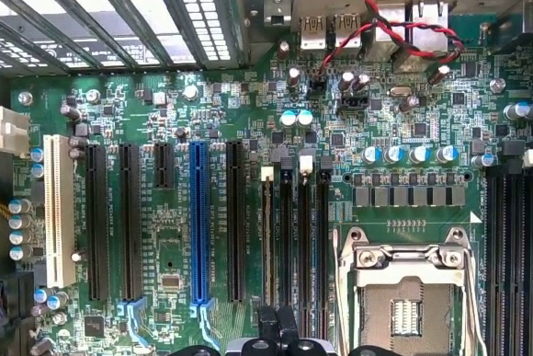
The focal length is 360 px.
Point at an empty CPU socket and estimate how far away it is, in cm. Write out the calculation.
Position in the image: (408, 303)
Edge pixels: (354, 309), (466, 297)
Span in the image = √((466 − 354)² + (309 − 297)²) = 113 px
True span ≈ 6.1 cm
Depth = focal length × true span ÷ span in the image = 360 × 6.1 ÷ 113 = 19.4 cm
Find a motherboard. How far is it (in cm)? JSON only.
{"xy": [174, 100], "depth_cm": 20.9}
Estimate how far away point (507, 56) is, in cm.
19.7
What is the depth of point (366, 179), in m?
0.203
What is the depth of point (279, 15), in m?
0.178
